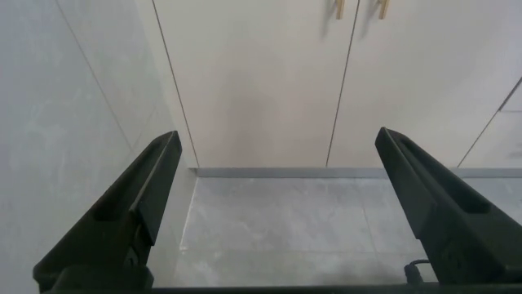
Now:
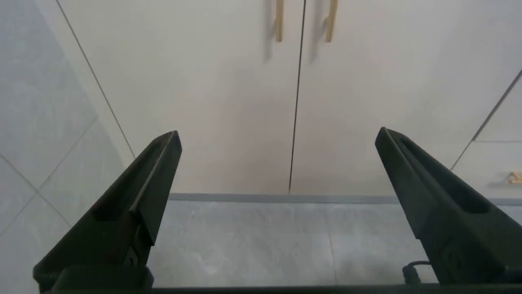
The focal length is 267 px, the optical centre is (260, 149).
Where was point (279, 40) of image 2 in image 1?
[338, 18]
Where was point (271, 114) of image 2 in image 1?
[320, 88]
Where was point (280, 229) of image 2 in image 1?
[317, 201]
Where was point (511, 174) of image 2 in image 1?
out of view
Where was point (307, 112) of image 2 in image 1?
[353, 85]
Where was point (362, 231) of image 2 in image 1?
[392, 202]
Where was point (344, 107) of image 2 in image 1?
[386, 80]
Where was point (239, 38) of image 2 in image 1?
[302, 17]
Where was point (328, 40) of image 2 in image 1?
[381, 17]
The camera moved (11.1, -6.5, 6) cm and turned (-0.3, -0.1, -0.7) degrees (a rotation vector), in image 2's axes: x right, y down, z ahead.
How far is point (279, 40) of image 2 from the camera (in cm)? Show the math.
Match in image 1: (338, 18)
Lens distortion: small
Without the rotation = (338, 18) rotated by (0.3, 0.1, 0.7) degrees = (340, 17)
Disparity in x = 340 - 279 = 61 px
Pixels from centre = 340 - 260 = 80 px
Depth = (focal length * move right - pixels from centre * move ahead) / disparity = (267 * 11.1 - 80 * 6) / 61 = (2963.7 - 480) / 61 = 2483.7 / 61 = 40.7 cm
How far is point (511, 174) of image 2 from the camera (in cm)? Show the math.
Match in image 1: out of view, so can't triangulate
Depth by eye ≈ 61.7 cm
